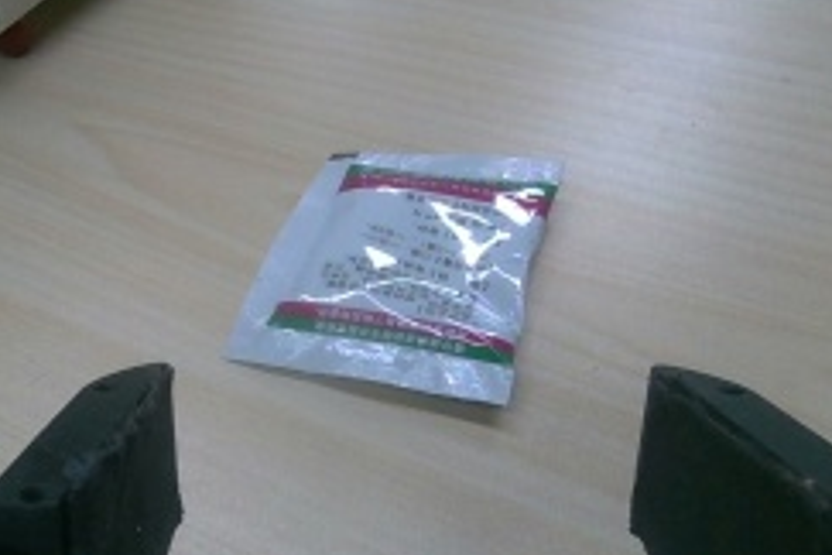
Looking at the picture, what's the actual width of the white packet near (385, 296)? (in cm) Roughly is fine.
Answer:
7 cm
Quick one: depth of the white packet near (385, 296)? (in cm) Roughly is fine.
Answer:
18 cm
